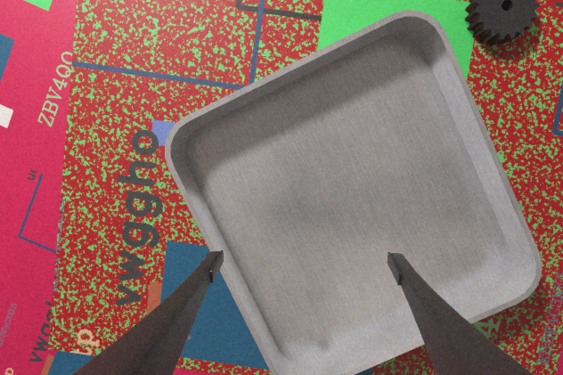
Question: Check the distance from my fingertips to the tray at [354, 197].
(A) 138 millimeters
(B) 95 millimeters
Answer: B

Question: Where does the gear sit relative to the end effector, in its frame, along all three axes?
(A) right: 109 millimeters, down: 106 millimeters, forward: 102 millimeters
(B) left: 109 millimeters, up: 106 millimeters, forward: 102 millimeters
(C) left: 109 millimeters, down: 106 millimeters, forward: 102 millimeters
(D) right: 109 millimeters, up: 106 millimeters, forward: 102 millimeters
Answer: D

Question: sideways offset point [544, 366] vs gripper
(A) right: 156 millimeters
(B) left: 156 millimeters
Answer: A

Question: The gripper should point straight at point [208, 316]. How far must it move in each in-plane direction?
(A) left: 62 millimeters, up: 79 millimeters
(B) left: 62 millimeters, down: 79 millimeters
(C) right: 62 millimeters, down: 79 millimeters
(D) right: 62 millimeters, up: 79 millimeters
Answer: B

